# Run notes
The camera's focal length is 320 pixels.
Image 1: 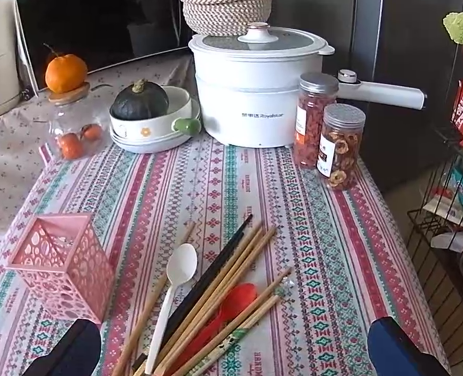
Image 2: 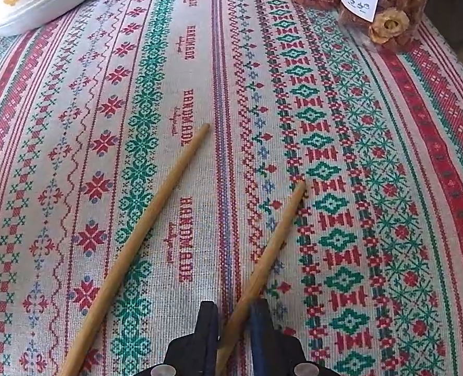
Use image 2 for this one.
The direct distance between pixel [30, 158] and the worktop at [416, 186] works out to 22 cm.
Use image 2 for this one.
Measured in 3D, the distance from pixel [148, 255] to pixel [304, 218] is 7 cm.
